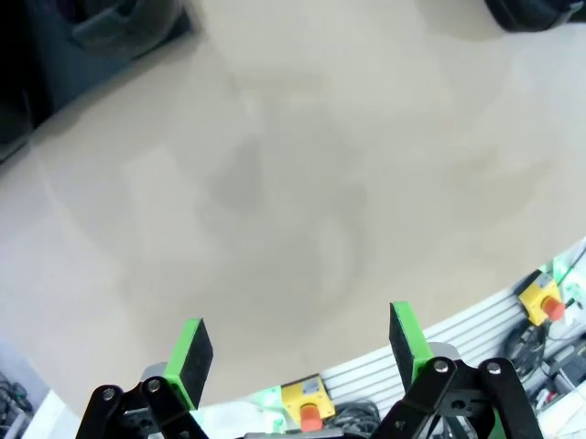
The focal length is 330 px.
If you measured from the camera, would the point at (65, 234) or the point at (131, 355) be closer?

I'd say the point at (65, 234).

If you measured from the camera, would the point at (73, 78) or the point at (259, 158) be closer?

I'd say the point at (73, 78).

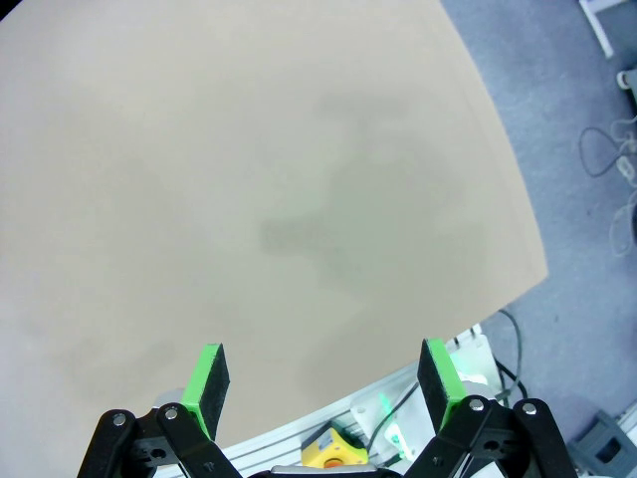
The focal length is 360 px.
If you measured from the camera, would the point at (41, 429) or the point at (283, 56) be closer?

I'd say the point at (283, 56).

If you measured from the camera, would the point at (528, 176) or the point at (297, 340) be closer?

I'd say the point at (297, 340).

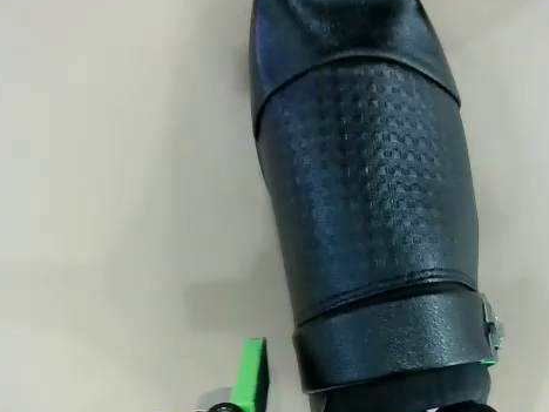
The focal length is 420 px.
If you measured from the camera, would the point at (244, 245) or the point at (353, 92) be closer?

I'd say the point at (353, 92).

